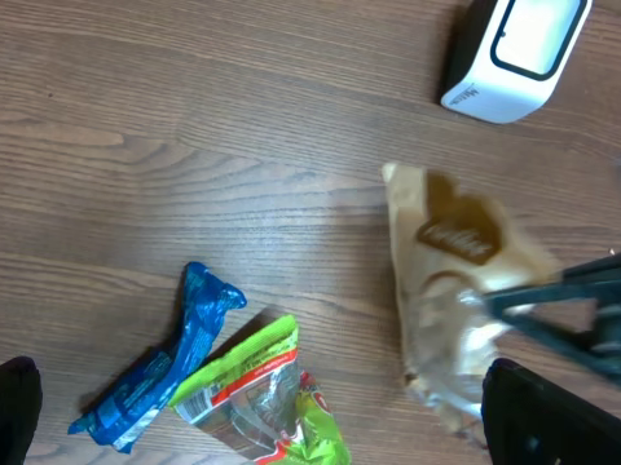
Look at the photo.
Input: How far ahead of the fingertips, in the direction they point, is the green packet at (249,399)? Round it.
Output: Approx. 18 centimeters.
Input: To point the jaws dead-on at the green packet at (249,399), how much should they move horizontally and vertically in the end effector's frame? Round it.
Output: Left by 1 centimeter, then down by 20 centimeters.
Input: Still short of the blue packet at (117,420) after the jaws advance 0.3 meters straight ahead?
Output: No.
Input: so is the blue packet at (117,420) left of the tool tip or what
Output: Yes.
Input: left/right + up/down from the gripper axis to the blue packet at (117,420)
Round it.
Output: It's 11 centimeters left and 22 centimeters down in the gripper's frame.
